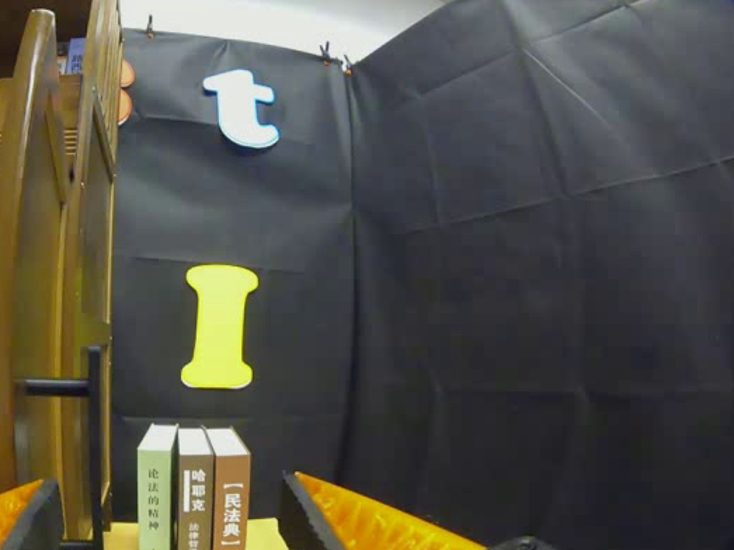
Question: what depth is point (243,63) at
Answer: Close to 1134 millimeters.

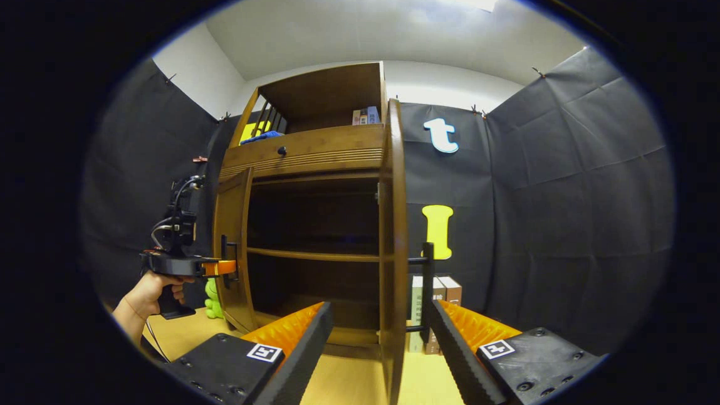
Question: what depth is the wooden shoe cabinet at (313,151) at
Answer: Close to 530 millimeters.

